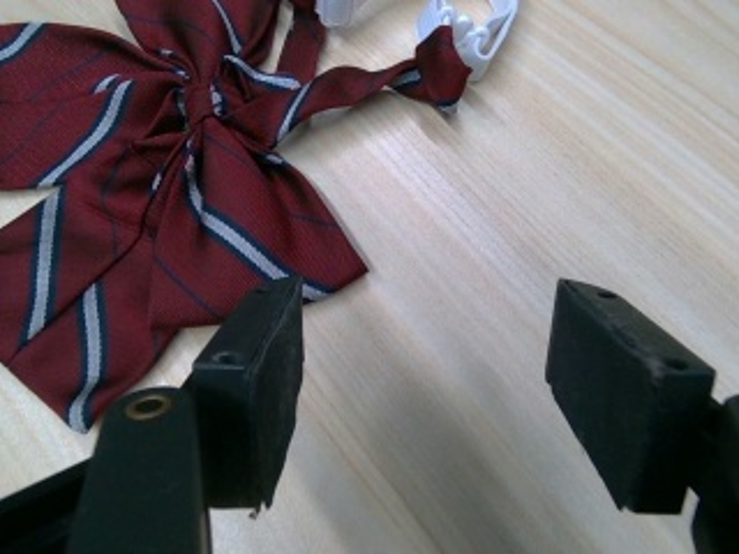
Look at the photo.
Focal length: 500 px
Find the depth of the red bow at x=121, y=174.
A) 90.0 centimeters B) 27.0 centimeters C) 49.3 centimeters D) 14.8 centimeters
D
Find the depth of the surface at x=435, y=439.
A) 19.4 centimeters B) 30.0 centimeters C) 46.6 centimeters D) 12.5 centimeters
D
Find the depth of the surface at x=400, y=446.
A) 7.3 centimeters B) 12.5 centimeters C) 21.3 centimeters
B
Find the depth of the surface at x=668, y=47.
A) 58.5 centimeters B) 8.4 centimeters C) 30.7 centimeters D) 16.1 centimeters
D
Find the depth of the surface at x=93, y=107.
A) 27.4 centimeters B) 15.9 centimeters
B
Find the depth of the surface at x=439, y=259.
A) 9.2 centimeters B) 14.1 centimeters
B
